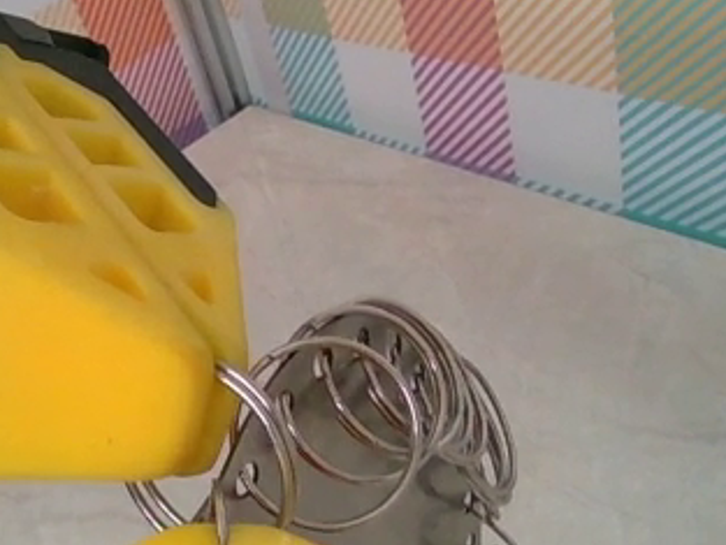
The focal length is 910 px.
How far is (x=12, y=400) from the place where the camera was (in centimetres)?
8.9

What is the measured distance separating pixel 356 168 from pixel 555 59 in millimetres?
192

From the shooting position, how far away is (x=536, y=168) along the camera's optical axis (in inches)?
27.19

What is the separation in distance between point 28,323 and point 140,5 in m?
0.803

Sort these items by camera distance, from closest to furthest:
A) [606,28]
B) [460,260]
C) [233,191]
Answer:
1. [606,28]
2. [460,260]
3. [233,191]

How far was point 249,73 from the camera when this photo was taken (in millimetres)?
895

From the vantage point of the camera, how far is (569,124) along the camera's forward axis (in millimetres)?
642

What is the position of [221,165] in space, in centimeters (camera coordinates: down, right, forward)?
(-9.5, -12.6, 79.8)

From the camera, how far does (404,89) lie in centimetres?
74.4

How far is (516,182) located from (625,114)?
121 mm

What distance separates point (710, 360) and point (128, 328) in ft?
1.575

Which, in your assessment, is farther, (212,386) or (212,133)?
(212,133)

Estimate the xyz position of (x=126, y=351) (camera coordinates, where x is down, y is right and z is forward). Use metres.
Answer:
(0.008, -0.024, 0.090)

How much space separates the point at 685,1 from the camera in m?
0.533

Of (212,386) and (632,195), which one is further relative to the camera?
(632,195)

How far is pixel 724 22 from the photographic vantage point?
525 mm

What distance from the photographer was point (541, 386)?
53.0 centimetres

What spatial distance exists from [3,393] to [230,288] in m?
0.031

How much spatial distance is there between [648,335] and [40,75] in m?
0.471

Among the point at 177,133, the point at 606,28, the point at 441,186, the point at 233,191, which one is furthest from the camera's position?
the point at 177,133

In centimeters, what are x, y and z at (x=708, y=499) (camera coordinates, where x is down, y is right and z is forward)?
(10.5, 15.7, 45.7)

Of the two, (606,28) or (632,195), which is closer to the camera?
(606,28)

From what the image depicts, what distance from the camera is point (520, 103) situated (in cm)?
66.5
